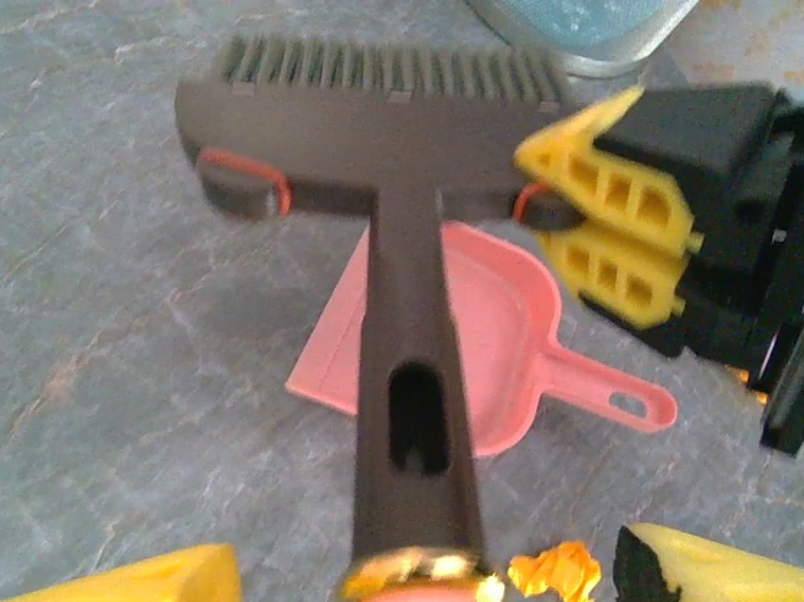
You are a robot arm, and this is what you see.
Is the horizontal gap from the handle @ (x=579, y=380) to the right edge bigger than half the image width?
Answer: no
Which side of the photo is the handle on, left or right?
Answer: right
